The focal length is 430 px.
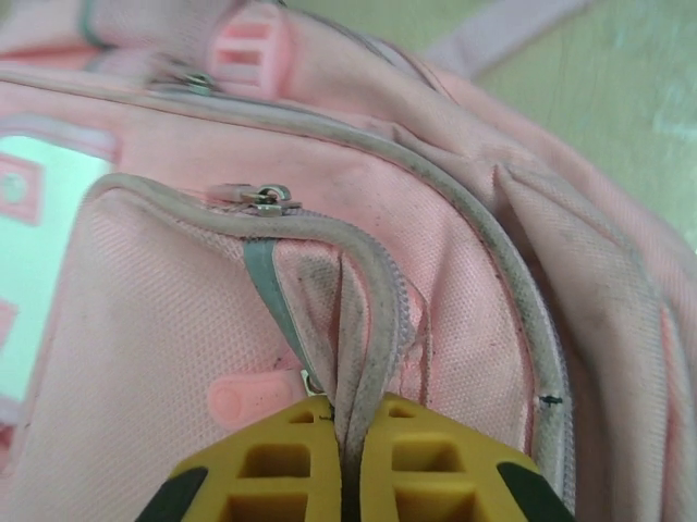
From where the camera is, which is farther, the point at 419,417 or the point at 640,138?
the point at 640,138

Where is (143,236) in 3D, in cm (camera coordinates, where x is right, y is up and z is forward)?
(-5.5, 0.7, 11.5)

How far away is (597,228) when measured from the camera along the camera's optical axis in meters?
0.11

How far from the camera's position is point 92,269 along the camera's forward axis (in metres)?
0.12

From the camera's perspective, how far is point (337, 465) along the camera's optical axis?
63 millimetres

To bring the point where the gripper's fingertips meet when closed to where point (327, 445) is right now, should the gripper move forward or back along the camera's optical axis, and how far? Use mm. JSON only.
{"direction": "back", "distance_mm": 24}

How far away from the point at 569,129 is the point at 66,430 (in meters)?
0.21

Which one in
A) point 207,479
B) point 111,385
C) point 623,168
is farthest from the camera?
point 623,168

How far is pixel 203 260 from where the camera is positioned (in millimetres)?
110

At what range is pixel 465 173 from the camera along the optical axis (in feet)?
0.39

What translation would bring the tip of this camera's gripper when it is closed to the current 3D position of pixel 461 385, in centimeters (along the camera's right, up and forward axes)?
(2.4, 0.6, 0.3)

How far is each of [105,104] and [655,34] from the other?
0.730ft

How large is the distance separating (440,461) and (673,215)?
0.502ft

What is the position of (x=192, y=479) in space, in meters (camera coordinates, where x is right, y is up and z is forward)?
(-0.022, -0.031, 0.061)

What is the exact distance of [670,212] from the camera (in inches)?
6.44

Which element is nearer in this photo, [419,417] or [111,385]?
[419,417]

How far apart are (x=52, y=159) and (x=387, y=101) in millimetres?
121

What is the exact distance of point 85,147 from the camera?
0.493ft

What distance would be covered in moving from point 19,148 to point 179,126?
0.231 feet

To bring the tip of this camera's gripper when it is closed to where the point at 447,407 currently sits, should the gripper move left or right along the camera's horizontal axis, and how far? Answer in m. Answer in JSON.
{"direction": "right", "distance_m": 0.021}

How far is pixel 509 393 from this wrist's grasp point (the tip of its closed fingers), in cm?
3.5

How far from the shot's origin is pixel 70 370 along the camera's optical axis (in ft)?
0.39

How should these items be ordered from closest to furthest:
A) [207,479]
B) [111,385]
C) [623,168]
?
[207,479], [111,385], [623,168]

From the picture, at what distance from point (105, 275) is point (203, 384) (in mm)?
42

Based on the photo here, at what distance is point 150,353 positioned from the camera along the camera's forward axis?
0.11m

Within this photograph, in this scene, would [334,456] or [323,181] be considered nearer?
[334,456]

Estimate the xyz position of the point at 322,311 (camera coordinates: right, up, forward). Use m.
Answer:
(-0.005, -0.011, 0.092)
